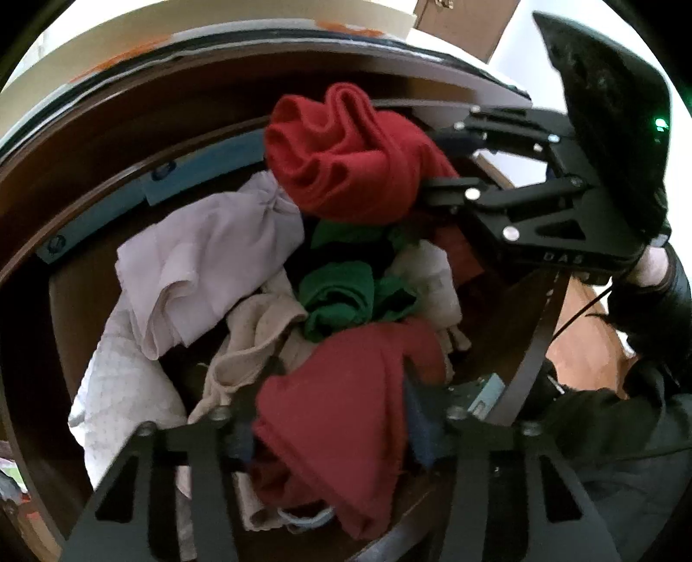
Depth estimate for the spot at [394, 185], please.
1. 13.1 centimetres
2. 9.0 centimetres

2. 9.0 centimetres

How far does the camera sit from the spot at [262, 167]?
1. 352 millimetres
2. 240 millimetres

2. 240 millimetres

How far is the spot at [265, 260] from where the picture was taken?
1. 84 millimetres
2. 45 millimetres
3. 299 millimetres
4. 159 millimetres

4. 159 millimetres

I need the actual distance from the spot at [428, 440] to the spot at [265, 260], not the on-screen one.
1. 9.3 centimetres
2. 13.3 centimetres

2. 13.3 centimetres

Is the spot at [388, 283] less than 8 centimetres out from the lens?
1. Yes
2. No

2. No

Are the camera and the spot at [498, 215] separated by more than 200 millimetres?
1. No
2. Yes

1. No

